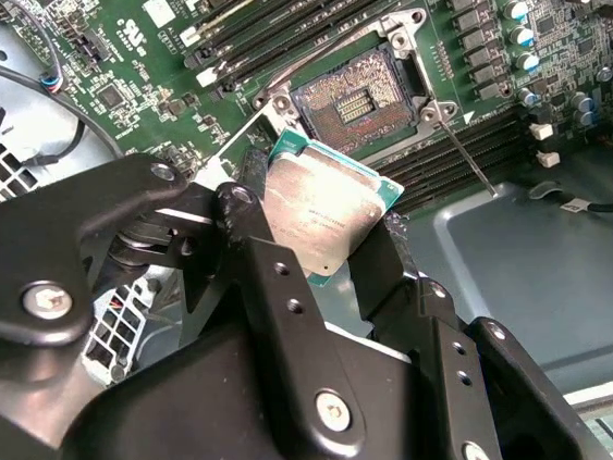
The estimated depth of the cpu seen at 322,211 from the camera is 144 millimetres.
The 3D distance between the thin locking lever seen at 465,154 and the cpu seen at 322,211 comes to 117 millimetres.
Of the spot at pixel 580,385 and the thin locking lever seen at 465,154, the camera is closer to the spot at pixel 580,385.
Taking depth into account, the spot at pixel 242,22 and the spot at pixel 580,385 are 226 millimetres apart.
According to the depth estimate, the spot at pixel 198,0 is 215 millimetres from the camera.
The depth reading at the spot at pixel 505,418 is 98 millimetres.
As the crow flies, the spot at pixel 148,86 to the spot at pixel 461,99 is 178 millimetres.
